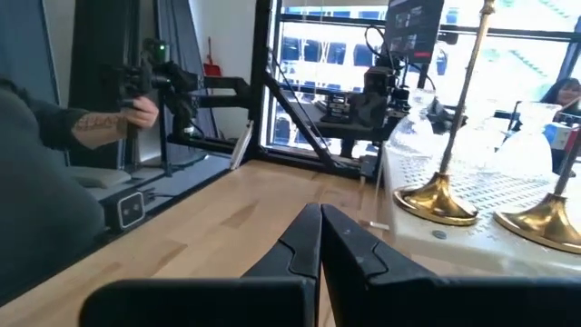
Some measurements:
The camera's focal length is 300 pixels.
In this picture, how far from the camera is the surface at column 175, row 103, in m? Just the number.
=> 0.843
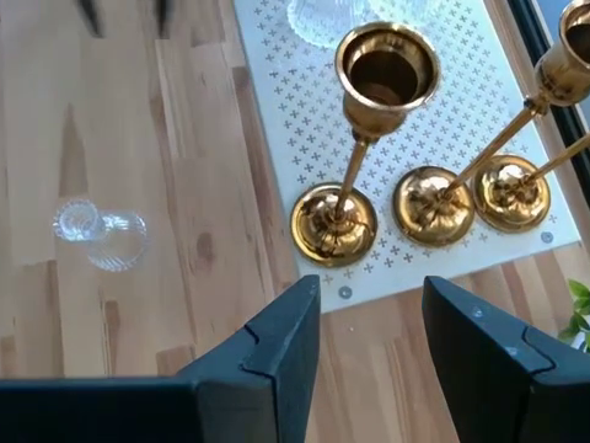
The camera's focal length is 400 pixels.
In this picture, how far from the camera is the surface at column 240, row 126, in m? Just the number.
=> 0.497
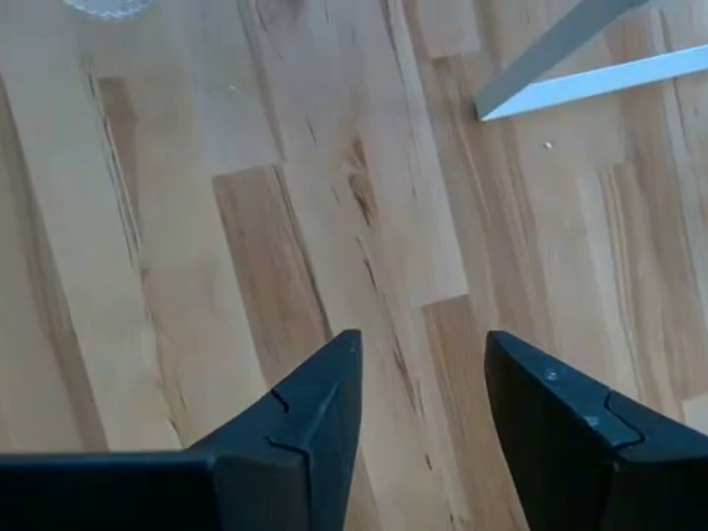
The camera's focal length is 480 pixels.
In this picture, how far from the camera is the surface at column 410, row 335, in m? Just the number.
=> 0.289
